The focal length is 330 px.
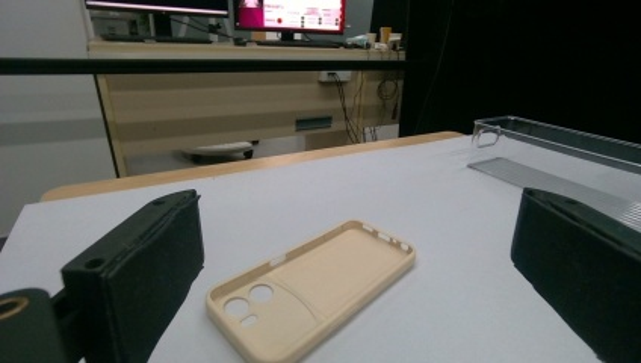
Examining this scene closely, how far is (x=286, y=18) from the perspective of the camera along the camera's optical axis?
1.779 m

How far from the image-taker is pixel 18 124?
1.114 meters

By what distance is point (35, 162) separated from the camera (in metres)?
1.175

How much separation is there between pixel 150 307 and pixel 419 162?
1.669ft

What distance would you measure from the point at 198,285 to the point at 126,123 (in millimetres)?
1281

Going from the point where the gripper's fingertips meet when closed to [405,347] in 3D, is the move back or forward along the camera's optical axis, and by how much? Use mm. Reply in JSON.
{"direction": "forward", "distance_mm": 96}

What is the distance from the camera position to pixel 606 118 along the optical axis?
1.023m

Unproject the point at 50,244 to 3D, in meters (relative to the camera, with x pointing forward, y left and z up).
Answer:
(0.292, 0.243, -0.056)

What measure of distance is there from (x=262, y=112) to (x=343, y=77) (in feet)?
1.479

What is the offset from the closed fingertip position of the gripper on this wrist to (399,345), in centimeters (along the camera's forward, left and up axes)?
(9.7, -4.1, -9.8)

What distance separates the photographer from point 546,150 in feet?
1.441

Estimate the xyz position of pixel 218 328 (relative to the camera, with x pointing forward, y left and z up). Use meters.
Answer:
(0.217, 0.068, -0.098)

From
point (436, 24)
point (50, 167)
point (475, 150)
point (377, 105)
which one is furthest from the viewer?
point (377, 105)

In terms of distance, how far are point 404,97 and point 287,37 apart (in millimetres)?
775

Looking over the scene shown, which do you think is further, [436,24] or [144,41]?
[436,24]

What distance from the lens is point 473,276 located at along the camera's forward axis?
277mm

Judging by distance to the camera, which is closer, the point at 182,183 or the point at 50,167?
the point at 182,183

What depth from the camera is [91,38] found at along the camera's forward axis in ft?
3.985

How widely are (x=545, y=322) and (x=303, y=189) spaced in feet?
0.912

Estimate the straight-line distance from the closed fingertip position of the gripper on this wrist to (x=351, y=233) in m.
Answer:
0.223

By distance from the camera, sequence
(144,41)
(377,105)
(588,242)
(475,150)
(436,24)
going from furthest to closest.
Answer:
(377,105) > (436,24) > (144,41) > (475,150) > (588,242)

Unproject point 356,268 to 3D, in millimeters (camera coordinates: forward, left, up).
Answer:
(281, -30, -74)

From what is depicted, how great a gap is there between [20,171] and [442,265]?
147.6 centimetres

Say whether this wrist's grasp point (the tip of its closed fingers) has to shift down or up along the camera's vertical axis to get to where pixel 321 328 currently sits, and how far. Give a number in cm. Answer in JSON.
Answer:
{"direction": "down", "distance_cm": 8.8}

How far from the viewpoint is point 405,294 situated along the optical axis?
9.99 inches

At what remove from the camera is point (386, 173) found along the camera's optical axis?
0.486 m

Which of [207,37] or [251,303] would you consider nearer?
[251,303]
